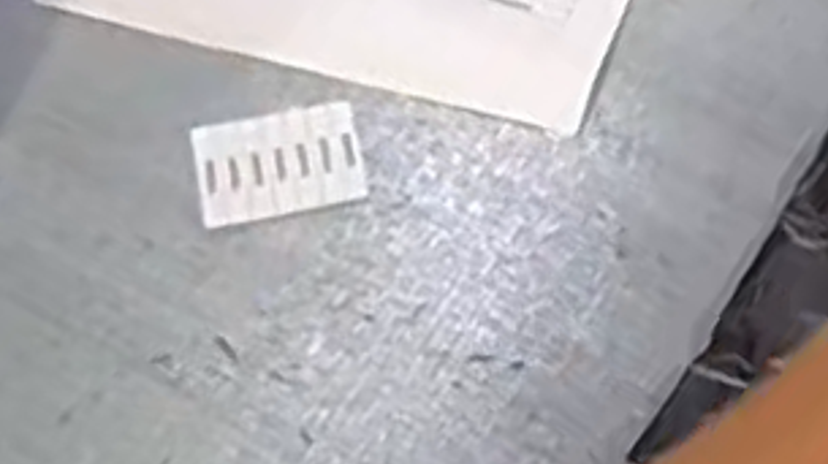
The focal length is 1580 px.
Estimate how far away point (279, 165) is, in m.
0.541
